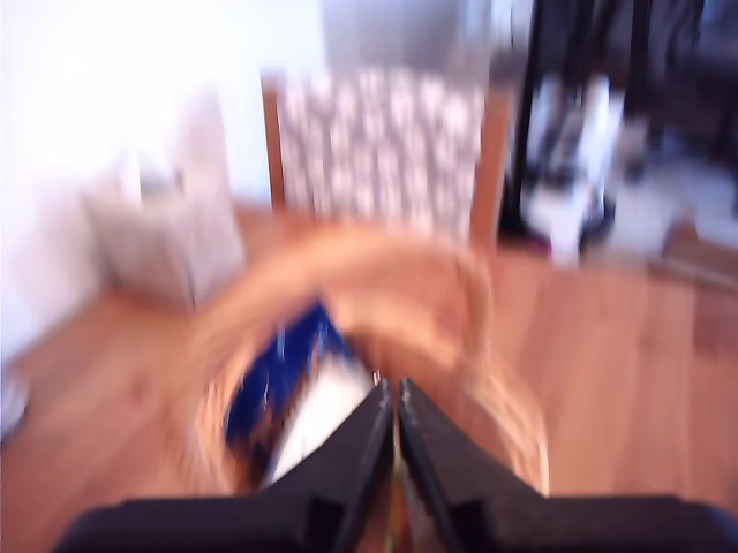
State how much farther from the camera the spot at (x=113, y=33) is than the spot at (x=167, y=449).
About 0.113m.
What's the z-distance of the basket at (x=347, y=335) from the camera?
About 0.357m.
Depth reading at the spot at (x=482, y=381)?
About 0.313m.
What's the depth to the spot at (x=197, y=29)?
About 0.644m.
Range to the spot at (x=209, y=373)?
About 0.498m.
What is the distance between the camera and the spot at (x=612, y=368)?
About 0.471m.
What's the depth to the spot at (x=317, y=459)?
About 0.091m.
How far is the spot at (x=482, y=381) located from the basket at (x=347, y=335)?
About 0.097m.
